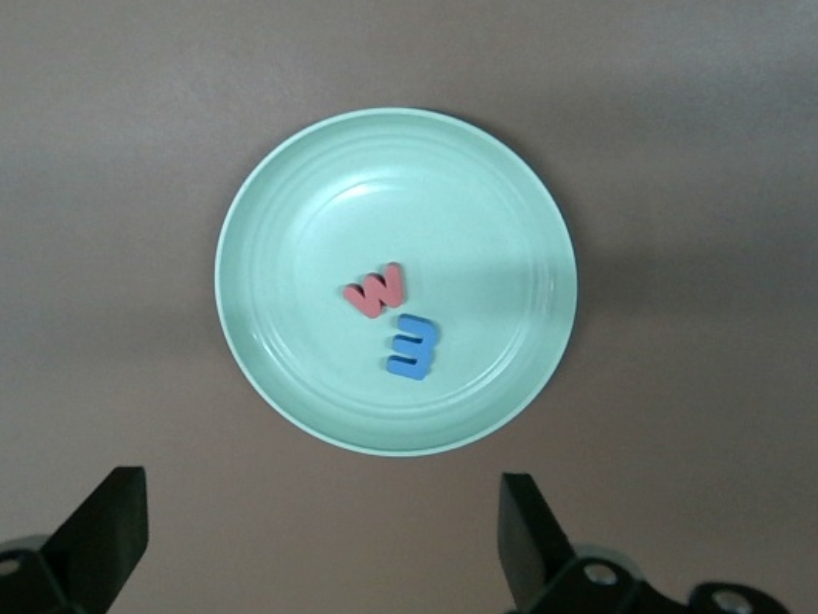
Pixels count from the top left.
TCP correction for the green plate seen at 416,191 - 4.1 centimeters right; 9.4 centimeters up
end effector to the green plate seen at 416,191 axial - 18.1 centimeters
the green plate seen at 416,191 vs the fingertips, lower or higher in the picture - higher
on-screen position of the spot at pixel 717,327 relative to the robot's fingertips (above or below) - above
